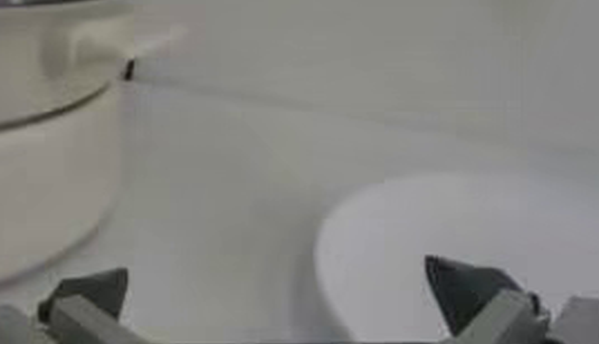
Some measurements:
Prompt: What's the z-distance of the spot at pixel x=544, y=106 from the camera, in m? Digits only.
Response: 0.703

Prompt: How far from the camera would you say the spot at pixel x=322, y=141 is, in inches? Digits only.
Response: 25.3

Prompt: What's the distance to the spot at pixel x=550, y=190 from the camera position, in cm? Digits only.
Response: 54.4

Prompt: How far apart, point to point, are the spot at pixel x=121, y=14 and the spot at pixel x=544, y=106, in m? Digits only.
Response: 0.468

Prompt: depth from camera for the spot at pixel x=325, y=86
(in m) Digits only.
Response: 0.712

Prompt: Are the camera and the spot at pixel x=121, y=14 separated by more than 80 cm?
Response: No.

